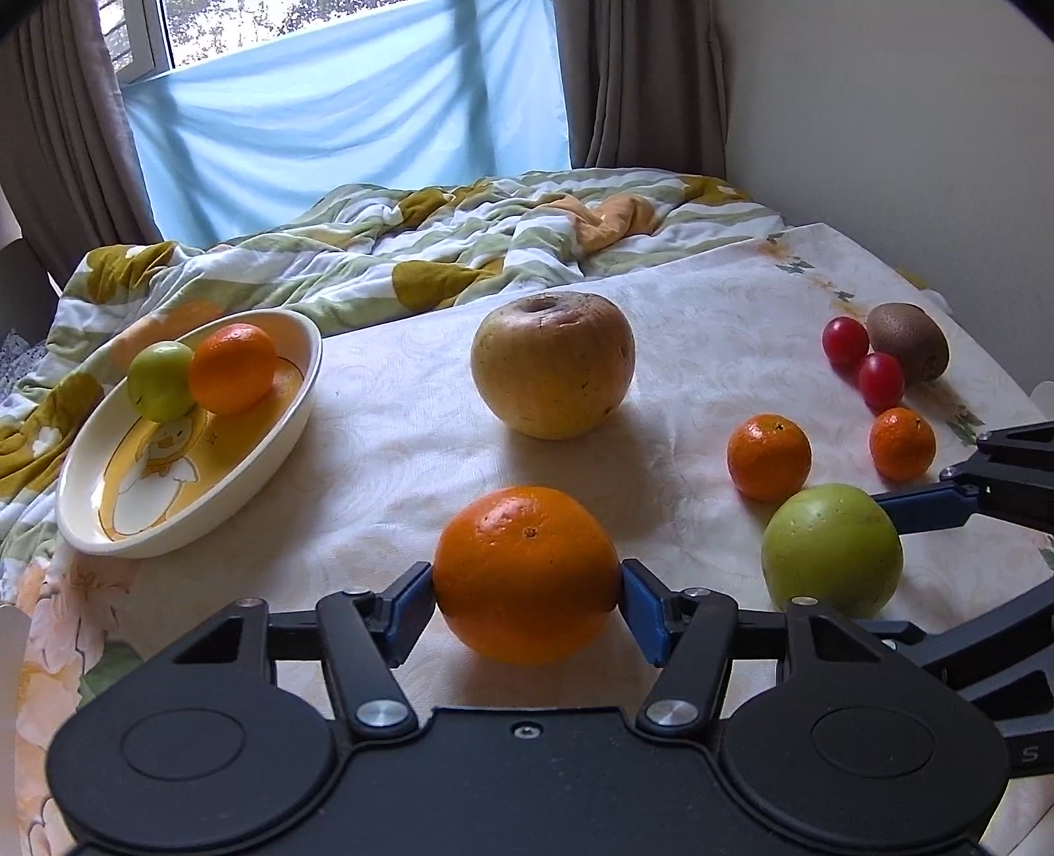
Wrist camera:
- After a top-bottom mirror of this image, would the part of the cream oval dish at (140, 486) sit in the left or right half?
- left
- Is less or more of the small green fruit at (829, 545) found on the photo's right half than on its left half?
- more
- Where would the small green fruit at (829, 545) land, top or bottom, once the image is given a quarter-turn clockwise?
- bottom
